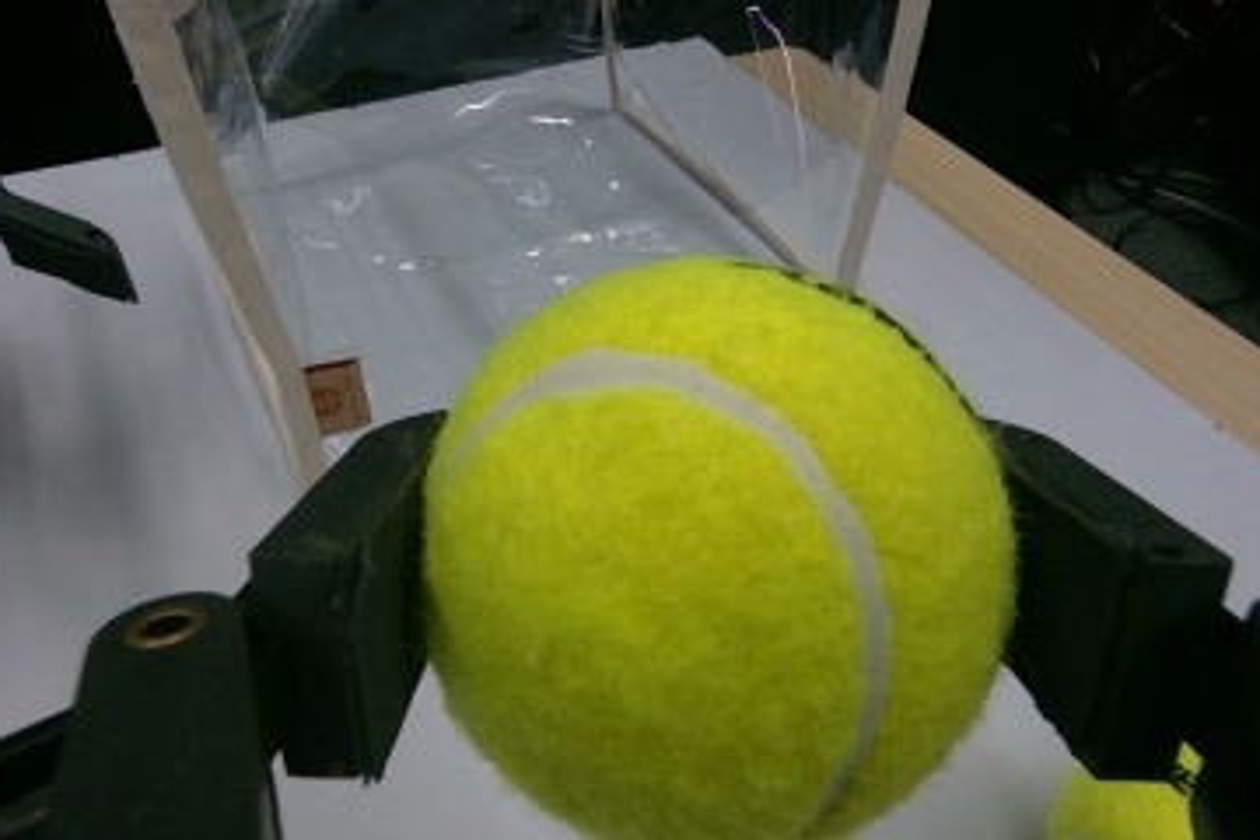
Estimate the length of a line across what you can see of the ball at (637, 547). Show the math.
Real size ≈ 5.8 cm
Edge pixels: (425, 547), (1013, 547)
Apparent size = 1013 - 425 = 588 px
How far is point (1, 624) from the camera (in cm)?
23.6
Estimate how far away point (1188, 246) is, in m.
1.486
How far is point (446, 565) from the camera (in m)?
0.075
